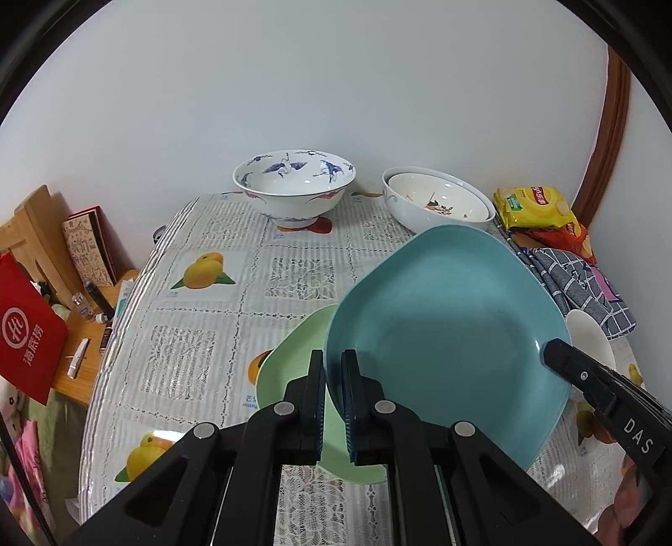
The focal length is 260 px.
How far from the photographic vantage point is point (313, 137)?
0.392 m

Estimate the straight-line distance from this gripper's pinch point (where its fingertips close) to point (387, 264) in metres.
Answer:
0.058

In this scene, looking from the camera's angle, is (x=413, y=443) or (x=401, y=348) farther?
(x=401, y=348)

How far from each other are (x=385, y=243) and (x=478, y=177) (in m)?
0.301

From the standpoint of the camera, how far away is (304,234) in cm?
36.3

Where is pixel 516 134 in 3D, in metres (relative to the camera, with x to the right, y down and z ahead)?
(0.384, -0.329, 0.360)

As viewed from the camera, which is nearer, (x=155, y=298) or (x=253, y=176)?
(x=155, y=298)

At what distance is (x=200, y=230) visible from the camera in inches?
14.12

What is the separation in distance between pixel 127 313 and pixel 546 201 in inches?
28.37

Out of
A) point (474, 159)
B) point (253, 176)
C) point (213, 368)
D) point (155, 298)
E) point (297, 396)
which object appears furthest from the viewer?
point (474, 159)

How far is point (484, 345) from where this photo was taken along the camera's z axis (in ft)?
0.451

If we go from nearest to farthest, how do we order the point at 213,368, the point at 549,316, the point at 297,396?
the point at 297,396 < the point at 549,316 < the point at 213,368

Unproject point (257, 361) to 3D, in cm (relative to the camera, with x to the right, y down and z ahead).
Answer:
(-7.0, 6.4, 22.9)

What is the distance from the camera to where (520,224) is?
38.7 cm

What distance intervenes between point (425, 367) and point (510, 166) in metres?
0.543

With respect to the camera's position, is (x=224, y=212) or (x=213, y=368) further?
(x=224, y=212)

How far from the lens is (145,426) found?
168mm

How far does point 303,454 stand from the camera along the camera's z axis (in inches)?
2.57

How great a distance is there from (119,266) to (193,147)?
417mm

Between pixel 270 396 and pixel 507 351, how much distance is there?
0.568 ft

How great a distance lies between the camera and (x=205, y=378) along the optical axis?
211 millimetres

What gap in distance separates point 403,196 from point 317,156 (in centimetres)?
16.5

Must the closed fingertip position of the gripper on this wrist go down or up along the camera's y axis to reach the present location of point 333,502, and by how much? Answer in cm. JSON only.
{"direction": "down", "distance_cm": 12.5}

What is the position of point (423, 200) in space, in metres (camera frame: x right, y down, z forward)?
(0.168, -0.170, 0.435)

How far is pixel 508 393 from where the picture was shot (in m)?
0.123

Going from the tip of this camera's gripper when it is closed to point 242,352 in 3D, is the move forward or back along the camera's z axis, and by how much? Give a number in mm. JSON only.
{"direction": "forward", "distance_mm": 103}

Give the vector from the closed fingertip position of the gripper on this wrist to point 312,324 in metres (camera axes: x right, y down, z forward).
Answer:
(-0.017, -0.006, 0.097)
